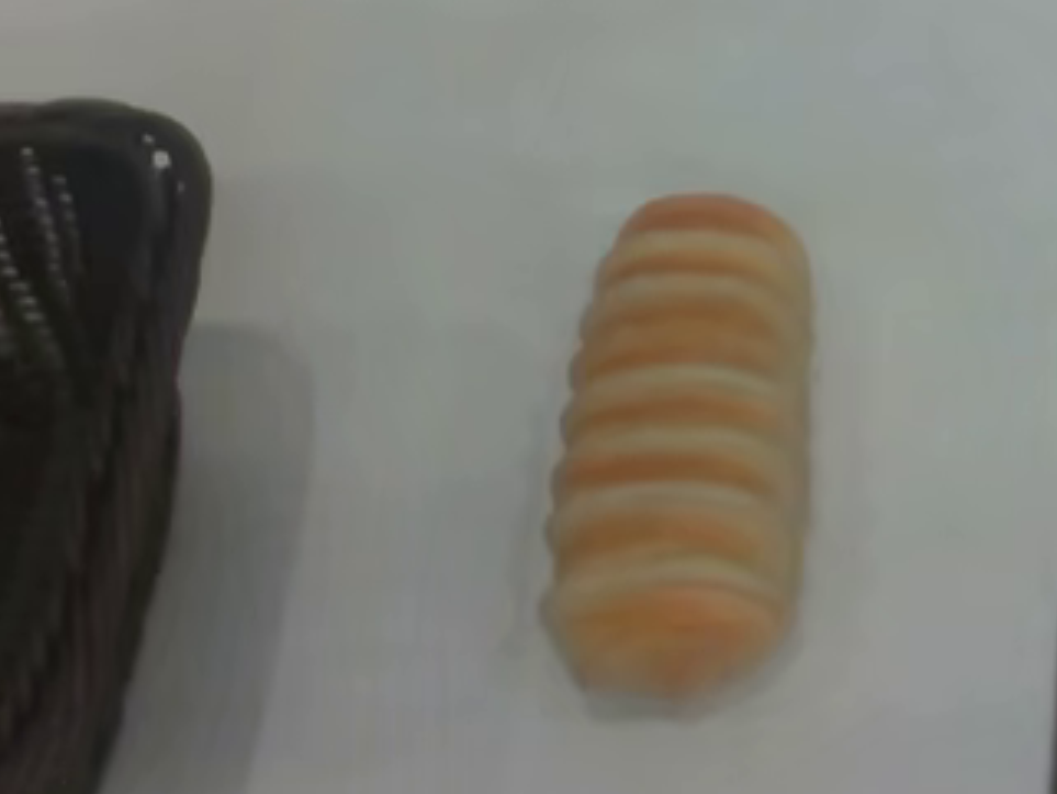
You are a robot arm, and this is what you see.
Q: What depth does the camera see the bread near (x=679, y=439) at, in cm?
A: 49.5 centimeters
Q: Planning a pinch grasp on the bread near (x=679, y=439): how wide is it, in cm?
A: 6.4 centimeters
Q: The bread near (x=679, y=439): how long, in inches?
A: 5.4 inches
